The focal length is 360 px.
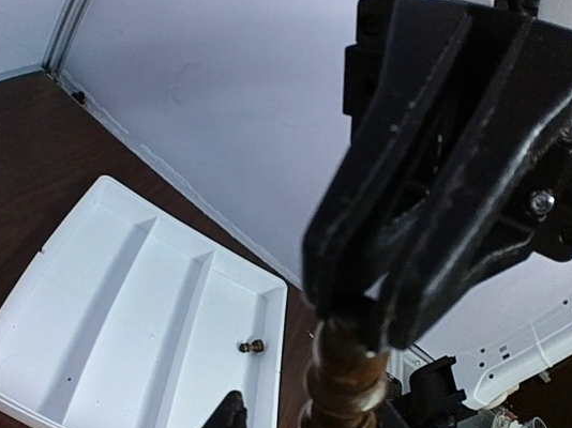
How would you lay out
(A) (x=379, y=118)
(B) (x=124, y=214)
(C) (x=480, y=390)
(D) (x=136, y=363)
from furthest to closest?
(B) (x=124, y=214), (C) (x=480, y=390), (D) (x=136, y=363), (A) (x=379, y=118)

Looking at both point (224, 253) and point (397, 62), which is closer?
point (397, 62)

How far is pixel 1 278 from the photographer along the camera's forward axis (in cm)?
26.4

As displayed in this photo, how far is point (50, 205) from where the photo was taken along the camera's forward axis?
0.352m

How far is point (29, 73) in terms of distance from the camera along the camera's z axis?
45.0cm

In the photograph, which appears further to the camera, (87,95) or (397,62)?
(87,95)

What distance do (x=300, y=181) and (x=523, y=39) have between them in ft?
1.571

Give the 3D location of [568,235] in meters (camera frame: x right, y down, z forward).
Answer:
(0.086, 0.006, 0.087)

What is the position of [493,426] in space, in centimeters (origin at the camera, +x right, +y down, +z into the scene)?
(41.1, 42.6, 55.1)

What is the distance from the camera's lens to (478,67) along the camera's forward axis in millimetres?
68

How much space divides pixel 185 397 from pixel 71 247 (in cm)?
19.3

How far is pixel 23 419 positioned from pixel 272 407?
0.757 feet

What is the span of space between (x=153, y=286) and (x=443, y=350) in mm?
560

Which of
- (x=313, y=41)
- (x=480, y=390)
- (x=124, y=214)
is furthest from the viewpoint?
(x=313, y=41)

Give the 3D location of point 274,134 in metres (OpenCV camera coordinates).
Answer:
(-0.017, -0.116, 0.515)

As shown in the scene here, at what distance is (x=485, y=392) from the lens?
12.62 inches

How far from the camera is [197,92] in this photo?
20.08 inches

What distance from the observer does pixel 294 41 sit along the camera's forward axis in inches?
17.63

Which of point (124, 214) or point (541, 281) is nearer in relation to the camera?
point (124, 214)

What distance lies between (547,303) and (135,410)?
2.205 ft

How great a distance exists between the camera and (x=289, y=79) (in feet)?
1.554

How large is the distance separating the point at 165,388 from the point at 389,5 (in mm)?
343

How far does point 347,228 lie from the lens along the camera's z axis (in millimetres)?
48
